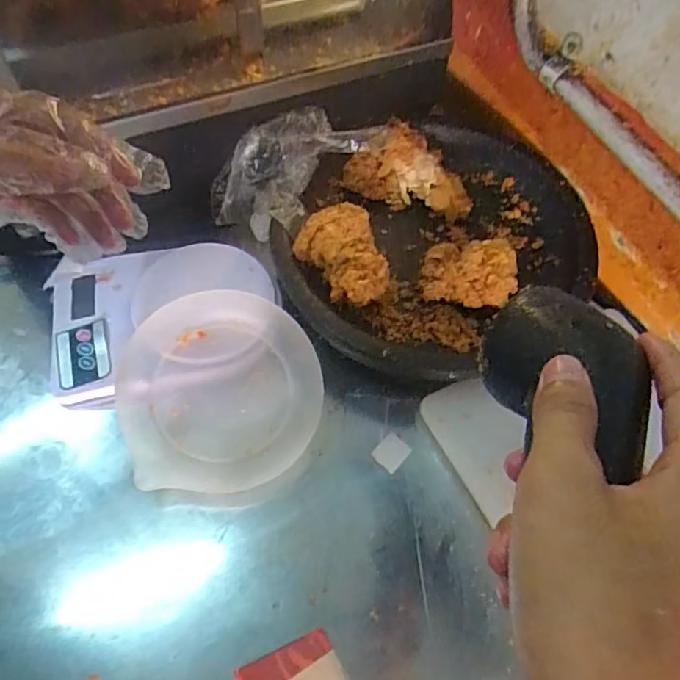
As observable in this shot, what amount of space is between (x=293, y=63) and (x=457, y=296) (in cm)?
26.0

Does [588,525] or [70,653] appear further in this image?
[70,653]

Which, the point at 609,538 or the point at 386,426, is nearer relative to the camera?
the point at 609,538

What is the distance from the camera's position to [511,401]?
241 mm

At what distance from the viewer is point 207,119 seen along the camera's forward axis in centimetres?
51.0

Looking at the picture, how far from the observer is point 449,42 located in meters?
0.552

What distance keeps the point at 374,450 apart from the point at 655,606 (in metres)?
0.349

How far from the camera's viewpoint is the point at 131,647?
0.408 metres

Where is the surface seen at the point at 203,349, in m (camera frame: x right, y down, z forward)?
(-0.114, 0.008, 0.479)

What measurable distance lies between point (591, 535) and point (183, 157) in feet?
1.560

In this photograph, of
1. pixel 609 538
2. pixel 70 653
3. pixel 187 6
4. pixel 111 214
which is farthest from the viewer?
pixel 187 6

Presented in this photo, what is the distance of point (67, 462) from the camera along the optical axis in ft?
1.523

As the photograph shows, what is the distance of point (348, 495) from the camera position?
1.537 ft

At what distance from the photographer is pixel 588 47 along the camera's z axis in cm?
48.4

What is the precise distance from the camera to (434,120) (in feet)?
1.877

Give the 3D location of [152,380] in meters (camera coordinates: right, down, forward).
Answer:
(-0.157, 0.034, 0.480)

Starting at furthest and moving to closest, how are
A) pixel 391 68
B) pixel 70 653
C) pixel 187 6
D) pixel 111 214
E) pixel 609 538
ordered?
pixel 391 68, pixel 187 6, pixel 70 653, pixel 111 214, pixel 609 538

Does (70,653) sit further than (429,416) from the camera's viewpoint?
No

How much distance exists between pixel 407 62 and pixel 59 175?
0.387m

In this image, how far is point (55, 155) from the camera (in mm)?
285

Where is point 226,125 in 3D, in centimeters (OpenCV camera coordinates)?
(-10.2, -19.4, 51.8)

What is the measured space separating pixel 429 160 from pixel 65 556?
1.523ft

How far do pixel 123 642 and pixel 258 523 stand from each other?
0.124 m
